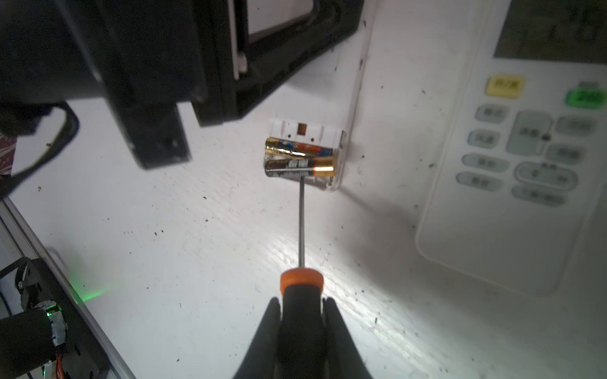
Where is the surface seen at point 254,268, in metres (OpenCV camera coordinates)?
(-0.036, 0.058, 0.160)

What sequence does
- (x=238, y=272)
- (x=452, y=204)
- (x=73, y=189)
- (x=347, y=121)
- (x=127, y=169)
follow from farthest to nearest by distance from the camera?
1. (x=73, y=189)
2. (x=127, y=169)
3. (x=238, y=272)
4. (x=347, y=121)
5. (x=452, y=204)

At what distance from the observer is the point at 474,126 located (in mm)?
95

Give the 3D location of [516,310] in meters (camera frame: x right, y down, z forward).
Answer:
(0.102, 0.056, 0.102)

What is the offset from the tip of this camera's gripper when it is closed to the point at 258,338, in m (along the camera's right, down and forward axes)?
(-0.013, -0.004, -0.025)

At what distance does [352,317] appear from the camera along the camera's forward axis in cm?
13.2

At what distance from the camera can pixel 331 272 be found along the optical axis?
137 millimetres

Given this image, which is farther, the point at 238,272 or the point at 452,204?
the point at 238,272

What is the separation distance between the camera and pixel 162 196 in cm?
20.0

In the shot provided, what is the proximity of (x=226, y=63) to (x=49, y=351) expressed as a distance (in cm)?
38.5

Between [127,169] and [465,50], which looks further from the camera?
[127,169]

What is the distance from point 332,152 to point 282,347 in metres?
0.09

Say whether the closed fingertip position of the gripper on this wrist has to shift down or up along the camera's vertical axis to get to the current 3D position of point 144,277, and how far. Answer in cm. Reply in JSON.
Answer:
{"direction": "down", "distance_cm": 3.4}

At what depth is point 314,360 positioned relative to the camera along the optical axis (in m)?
0.07

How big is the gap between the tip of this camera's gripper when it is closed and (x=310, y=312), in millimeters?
18

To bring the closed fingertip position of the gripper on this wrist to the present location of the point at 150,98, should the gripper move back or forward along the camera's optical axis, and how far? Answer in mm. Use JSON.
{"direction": "back", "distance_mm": 45}

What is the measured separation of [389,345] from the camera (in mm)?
124

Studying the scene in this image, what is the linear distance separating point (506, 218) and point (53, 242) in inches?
18.62

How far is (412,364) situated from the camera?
11.9 centimetres

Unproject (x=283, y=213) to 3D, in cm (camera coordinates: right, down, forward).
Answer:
(-1.3, 1.8, 15.0)

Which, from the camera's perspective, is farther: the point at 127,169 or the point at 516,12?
the point at 127,169

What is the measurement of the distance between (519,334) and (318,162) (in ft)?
0.41

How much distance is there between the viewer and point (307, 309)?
0.260ft

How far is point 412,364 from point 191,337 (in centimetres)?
17.5

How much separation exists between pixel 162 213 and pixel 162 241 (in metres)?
0.03

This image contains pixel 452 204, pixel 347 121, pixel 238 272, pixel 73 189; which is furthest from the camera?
pixel 73 189

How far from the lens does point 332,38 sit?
0.332ft
